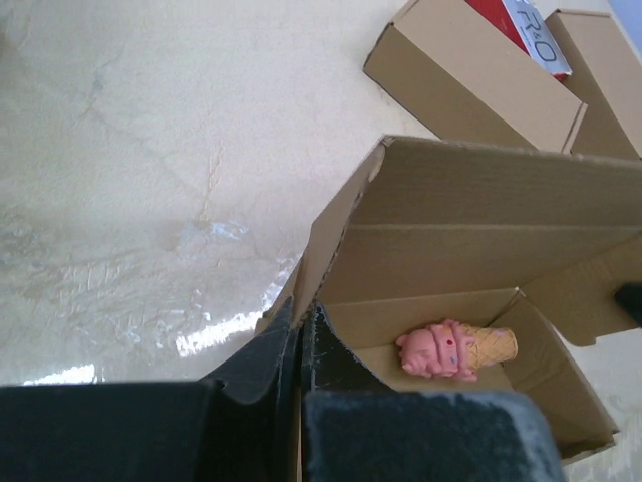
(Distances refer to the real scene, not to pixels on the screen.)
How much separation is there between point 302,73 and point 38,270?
237 millimetres

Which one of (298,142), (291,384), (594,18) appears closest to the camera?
(291,384)

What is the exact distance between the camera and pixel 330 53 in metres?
0.34

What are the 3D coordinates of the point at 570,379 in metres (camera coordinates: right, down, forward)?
(0.145, 0.080, 0.230)

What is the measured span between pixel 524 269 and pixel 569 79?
11.56 inches

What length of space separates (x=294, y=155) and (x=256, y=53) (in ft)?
0.31

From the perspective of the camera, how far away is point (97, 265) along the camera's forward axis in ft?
0.74

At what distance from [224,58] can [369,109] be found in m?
0.12

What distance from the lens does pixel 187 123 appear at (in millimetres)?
275

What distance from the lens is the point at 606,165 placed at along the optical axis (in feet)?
0.36

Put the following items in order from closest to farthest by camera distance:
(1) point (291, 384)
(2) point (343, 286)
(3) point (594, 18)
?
(1) point (291, 384) → (2) point (343, 286) → (3) point (594, 18)

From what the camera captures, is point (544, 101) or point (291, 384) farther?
point (544, 101)

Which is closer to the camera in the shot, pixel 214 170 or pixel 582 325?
pixel 582 325

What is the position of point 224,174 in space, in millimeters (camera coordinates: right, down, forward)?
(-72, -49, 271)

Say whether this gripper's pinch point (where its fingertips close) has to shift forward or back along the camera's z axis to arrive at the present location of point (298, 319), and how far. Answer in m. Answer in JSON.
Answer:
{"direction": "back", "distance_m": 0.030}

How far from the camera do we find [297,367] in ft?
0.29

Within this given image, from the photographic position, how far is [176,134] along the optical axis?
26.9 cm

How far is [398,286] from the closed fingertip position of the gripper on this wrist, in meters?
0.06

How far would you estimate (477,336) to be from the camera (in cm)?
24.2

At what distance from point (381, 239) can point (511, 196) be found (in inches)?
1.76

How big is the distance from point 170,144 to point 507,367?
275 mm

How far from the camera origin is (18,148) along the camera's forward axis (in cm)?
23.3

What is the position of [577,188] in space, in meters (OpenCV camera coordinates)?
(0.079, -0.018, 0.123)

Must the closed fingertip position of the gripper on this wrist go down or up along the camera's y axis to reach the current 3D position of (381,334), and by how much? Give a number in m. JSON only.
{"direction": "down", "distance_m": 0.032}

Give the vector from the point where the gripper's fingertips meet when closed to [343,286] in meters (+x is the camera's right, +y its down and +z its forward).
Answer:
(0.016, -0.005, 0.033)

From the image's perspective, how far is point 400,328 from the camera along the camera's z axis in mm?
243

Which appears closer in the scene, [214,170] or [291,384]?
[291,384]
